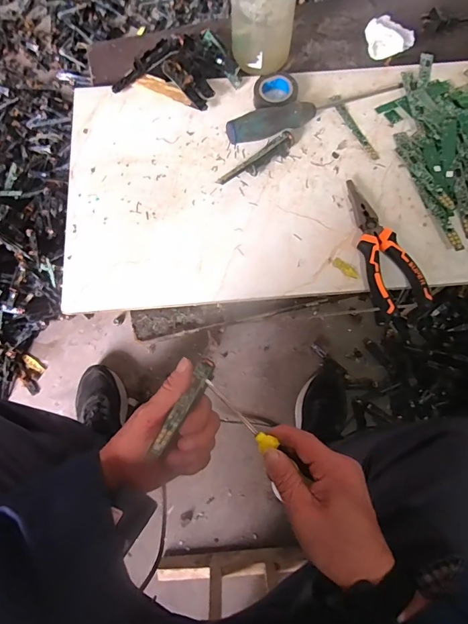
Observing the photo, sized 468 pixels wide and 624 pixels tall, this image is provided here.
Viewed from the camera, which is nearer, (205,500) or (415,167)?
(415,167)

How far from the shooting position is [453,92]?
448 mm

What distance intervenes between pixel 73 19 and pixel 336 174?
1021mm

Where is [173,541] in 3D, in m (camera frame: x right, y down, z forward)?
(-0.110, 0.419, 0.687)

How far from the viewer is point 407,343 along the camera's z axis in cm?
81.5

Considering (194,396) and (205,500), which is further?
(205,500)

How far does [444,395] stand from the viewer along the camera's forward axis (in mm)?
758

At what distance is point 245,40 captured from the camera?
0.45 metres

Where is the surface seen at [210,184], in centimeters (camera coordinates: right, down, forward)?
(-2.6, -14.1, 41.6)

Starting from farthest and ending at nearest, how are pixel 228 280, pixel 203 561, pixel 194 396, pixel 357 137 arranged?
pixel 203 561
pixel 357 137
pixel 228 280
pixel 194 396

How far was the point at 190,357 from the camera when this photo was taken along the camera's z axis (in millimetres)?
805

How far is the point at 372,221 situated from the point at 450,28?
1.059 ft

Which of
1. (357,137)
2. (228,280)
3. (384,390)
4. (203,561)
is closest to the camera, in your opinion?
(228,280)

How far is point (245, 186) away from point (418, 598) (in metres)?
0.39

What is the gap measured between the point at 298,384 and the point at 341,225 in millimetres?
451

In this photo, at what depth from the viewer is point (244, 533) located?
2.319ft

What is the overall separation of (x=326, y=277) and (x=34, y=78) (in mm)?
1014

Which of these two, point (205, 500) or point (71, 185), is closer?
point (71, 185)

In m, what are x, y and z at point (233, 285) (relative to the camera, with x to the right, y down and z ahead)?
(0.000, -0.027, 0.387)

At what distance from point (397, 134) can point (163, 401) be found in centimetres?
39.5

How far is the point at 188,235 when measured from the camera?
40.0 cm

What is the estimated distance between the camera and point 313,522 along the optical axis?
0.28m

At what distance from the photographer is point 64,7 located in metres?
1.03
